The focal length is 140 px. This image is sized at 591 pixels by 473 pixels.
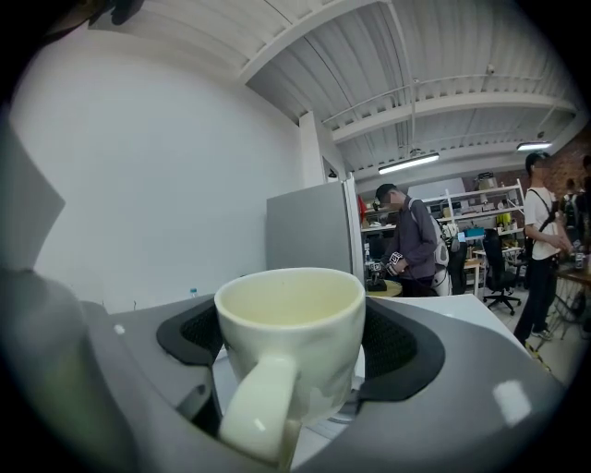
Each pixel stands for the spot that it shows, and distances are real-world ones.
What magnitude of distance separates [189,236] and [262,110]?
133.1cm

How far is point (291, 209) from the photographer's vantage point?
2.549 ft

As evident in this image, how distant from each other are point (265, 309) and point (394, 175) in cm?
377.6

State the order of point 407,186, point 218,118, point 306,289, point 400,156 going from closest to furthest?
point 306,289
point 218,118
point 400,156
point 407,186

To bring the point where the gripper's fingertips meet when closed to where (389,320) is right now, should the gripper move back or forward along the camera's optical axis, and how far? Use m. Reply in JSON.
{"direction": "back", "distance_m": 0.047}

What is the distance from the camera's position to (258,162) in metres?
0.987

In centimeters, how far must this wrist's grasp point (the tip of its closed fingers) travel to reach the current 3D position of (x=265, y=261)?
86.2

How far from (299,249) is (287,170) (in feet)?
2.829

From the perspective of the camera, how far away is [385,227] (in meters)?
2.624

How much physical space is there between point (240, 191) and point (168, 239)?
506 mm

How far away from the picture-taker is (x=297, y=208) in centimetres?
75.8

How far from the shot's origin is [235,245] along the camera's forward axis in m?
0.783

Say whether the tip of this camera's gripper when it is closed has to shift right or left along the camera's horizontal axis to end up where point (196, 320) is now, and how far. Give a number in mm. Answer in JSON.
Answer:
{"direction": "left", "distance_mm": 38}

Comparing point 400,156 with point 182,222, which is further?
point 400,156

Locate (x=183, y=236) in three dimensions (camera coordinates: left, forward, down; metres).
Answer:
(0.542, 0.569, 0.014)

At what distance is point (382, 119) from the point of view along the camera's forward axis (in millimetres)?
1347

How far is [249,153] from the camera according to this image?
0.935m

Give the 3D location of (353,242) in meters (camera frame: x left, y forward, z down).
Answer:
(-0.262, 0.604, 0.038)

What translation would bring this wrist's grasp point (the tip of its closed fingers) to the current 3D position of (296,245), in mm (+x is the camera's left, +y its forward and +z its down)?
(-15, 645, 8)

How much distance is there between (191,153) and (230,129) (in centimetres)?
37.9

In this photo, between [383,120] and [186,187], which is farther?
[383,120]

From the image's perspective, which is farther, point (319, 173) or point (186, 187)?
point (319, 173)

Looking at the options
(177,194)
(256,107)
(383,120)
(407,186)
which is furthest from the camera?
(407,186)

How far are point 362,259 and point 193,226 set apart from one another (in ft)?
2.703

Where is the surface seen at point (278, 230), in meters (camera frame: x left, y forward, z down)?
(0.099, 0.812, -0.021)

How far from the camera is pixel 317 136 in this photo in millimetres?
1400

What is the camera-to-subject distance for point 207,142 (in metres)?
0.687
